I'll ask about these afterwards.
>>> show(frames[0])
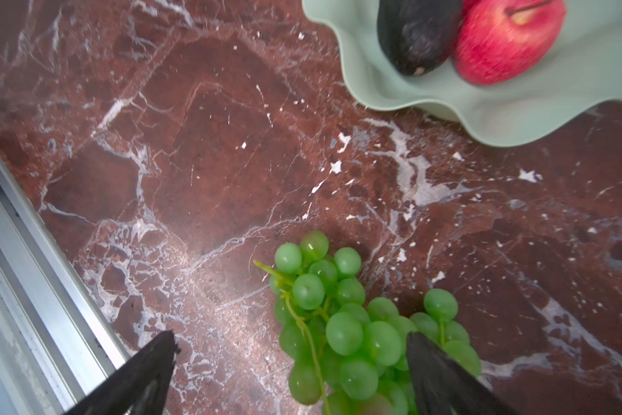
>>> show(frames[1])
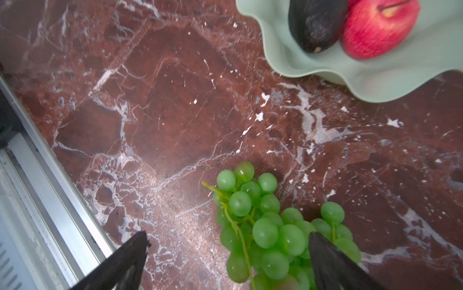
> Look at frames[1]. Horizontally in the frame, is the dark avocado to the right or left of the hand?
Right.
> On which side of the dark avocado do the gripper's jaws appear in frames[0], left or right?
Left.
